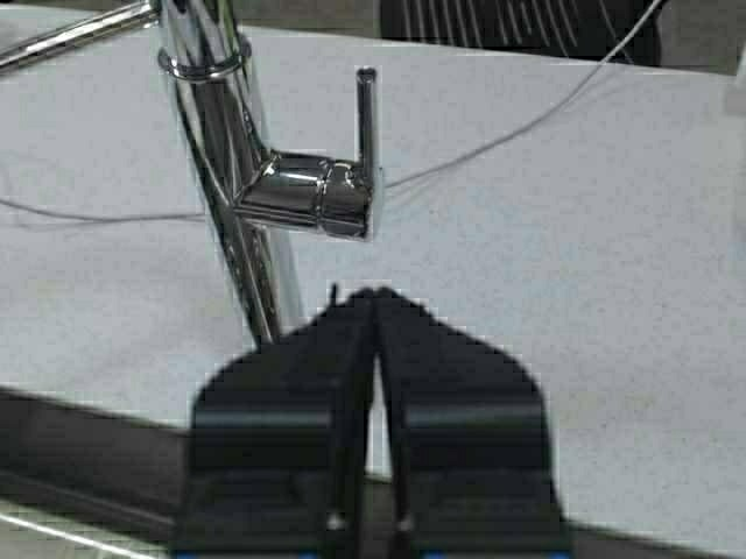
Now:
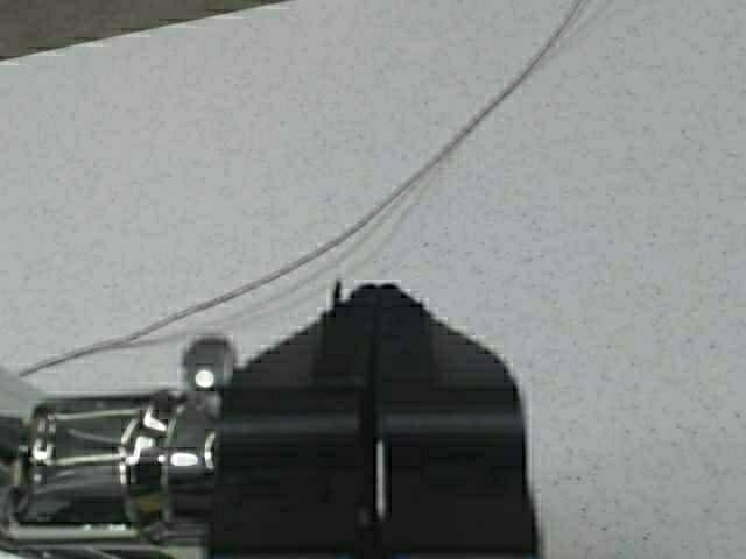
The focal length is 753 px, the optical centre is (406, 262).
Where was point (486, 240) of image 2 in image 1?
[471, 220]
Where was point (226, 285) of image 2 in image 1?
hidden
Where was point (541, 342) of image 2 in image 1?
[492, 285]
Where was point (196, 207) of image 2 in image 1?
hidden
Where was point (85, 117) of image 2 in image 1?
hidden
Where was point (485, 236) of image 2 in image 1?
[470, 218]
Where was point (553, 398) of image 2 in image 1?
[491, 317]
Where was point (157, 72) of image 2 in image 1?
hidden
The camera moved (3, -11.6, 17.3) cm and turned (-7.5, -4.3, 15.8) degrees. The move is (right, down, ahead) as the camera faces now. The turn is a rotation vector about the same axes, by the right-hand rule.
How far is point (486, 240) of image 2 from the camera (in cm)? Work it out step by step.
In image 1: (471, 220)
Lens distortion: small
With the camera's turn undone = (471, 220) rotated by (7.5, 4.3, -15.8) degrees = (501, 96)
Disparity in y = 96 - 240 = -144 px
Pixels from centre = 96 - 262 = -166 px
Depth = (focal length * move down - pixels from centre * move ahead) / disparity = (753 * (-11.6) - (-166) * 17.3) / (-144) = (-8734.8 - (-2871.8)) / (-144) = -5863 / (-144) = 40.7 cm
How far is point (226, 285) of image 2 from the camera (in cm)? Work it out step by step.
In image 1: hidden, so can't triangulate
Depth by eye: about 42.6 cm
